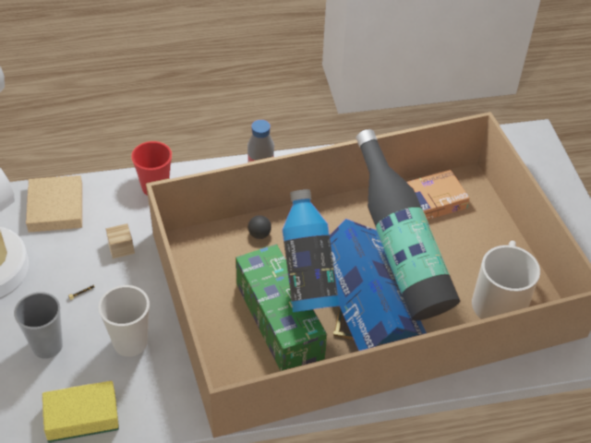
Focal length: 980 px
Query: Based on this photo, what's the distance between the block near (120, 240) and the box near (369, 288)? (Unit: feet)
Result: roughly 1.4ft
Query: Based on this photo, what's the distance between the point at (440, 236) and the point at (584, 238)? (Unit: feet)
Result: roughly 0.8ft
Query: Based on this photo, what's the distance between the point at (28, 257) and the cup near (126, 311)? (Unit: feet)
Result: roughly 0.8ft
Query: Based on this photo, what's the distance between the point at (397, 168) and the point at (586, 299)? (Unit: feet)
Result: roughly 1.4ft
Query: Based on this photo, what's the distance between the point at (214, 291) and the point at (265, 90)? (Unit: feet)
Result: roughly 5.9ft
